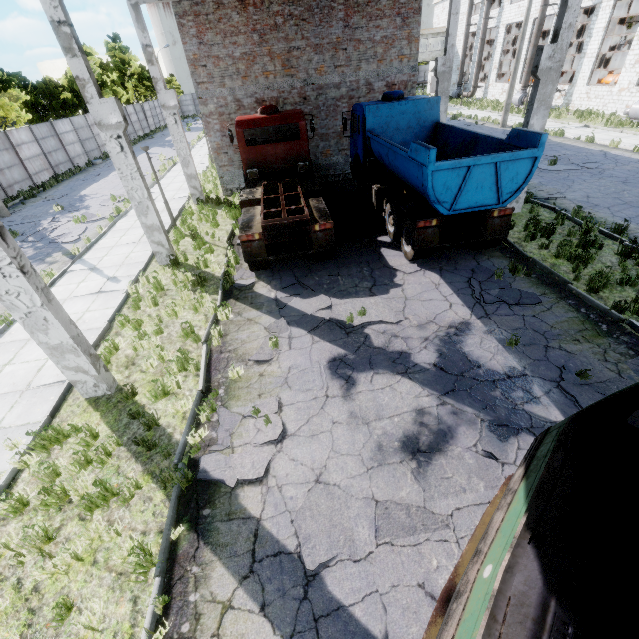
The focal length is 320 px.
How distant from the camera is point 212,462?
522 centimetres

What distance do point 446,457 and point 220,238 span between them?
37.0ft

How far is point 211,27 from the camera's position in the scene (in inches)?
533

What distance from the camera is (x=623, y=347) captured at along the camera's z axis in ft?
20.9

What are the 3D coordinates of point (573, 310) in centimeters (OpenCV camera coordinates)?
(588, -22, 739)

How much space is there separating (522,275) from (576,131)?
69.5ft

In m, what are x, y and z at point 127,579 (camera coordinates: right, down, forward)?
(-2.47, 3.35, 4.11)

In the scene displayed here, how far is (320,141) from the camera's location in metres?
16.7

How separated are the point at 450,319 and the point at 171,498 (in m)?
6.54

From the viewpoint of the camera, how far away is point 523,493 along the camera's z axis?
7.63 feet

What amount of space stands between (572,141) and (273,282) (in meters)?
22.0

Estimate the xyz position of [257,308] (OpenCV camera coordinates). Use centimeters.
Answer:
(-170, -31, 869)

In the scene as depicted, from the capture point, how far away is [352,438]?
5367mm

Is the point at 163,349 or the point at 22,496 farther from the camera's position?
the point at 163,349

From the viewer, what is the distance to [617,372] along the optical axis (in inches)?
232

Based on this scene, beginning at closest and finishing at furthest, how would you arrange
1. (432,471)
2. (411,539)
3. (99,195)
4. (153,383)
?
(411,539), (432,471), (153,383), (99,195)

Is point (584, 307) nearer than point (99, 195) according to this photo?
Yes

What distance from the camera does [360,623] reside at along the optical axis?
3.58 metres

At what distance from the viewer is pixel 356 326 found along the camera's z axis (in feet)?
24.7

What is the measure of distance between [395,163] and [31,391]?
36.7 feet

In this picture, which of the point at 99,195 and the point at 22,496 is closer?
the point at 22,496

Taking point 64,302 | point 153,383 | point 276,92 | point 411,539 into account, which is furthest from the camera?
point 276,92

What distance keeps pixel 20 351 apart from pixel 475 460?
34.8 ft
